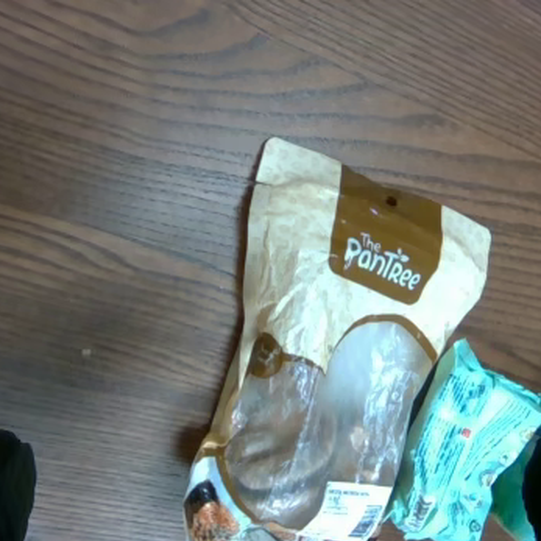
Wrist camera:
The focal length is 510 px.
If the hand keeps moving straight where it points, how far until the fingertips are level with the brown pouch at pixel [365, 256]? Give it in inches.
6.7 in.
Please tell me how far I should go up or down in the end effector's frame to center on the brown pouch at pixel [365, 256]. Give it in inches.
Down by 1.3 in.
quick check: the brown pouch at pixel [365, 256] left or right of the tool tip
Right.
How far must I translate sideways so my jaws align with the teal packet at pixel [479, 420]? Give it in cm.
Right by 12.2 cm.
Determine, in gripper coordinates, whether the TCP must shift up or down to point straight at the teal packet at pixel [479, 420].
Down.
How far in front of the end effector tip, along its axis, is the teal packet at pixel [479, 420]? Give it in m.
0.160 m.
